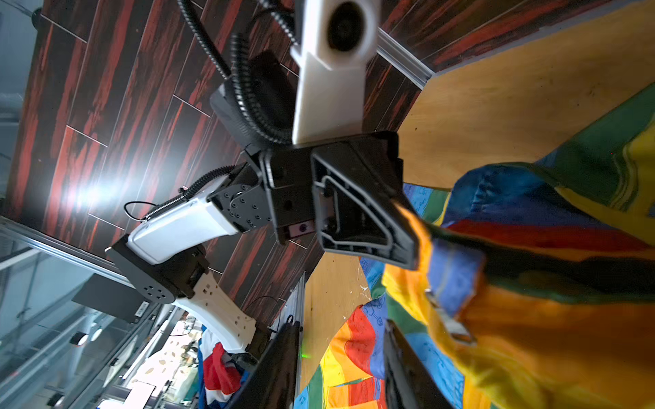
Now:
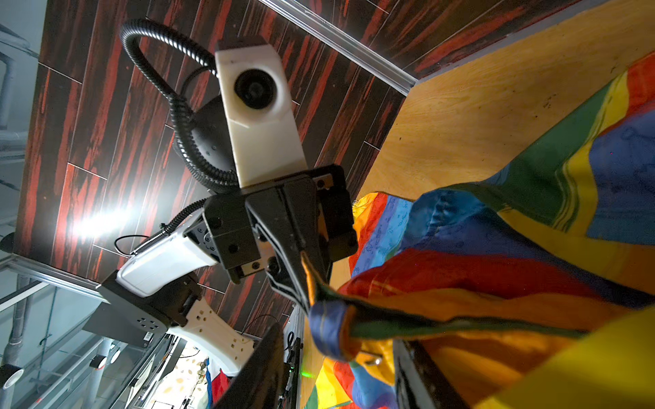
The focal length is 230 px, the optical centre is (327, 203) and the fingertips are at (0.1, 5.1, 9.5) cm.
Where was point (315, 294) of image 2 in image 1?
[428, 234]
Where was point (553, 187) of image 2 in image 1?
[608, 170]
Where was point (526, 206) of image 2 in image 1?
[580, 187]
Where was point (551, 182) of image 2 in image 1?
[606, 165]
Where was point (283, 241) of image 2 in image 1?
[368, 188]
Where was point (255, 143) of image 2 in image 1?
[324, 92]
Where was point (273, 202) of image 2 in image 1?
[345, 154]
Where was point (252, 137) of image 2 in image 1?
[324, 85]
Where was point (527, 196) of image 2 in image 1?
[579, 178]
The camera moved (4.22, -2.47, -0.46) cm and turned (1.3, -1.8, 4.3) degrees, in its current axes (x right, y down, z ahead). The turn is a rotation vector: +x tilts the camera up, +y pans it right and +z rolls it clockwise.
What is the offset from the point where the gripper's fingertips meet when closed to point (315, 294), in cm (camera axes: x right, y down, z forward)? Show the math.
Match in image 1: (428, 234)
Lens distortion: small
With the camera's turn undone = (428, 234) rotated by (-1.3, 1.8, -4.3) degrees = (439, 232)
Disparity in x = 439 - 315 = 124 px
Pixels from centre = 439 - 327 = 112 px
Depth = (focal length * move right - pixels from centre * move ahead) / disparity = (230 * 4.22 - 112 * (-0.46)) / 124 = (970.6 - (-51.52)) / 124 = 1022.12 / 124 = 8.2 cm
Right of the camera: about -0.4 cm
Down from the camera: about 3.1 cm
From the fingertips = (right, down, depth) - fingertips = (-0.4, 3.1, 8.2) - (0.1, 5.1, 9.5) = (-0.5, -2.0, -1.3) cm
Would the fingertips close on that exact spot? no
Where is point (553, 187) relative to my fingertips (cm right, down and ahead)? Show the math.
Match in image 1: (608, 170)
Lens distortion: small
With the camera's turn undone = (608, 170) rotated by (-1.3, 1.8, -4.3) degrees = (622, 152)
Disparity in x = 622 - 553 = 69 px
Pixels from centre = 622 - 327 = 295 px
Depth = (focal length * move right - pixels from centre * move ahead) / disparity = (230 * 4.22 - 295 * (-0.46)) / 69 = (970.6 - (-135.7)) / 69 = 1106.3 / 69 = 16.0 cm
Right of the camera = (x - centre x) * depth / focal length = (553 - 327) * 16.0 / 230 = 15.7 cm
Down from the camera = (y - centre y) * depth / focal length = (187 - 203) * 16.0 / 230 = -1.1 cm
From the fingertips = (right, down, depth) - fingertips = (15.7, -1.1, 16.0) - (0.1, 5.1, 9.5) = (15.6, -6.2, 6.5) cm
Would the fingertips close on that exact spot? no
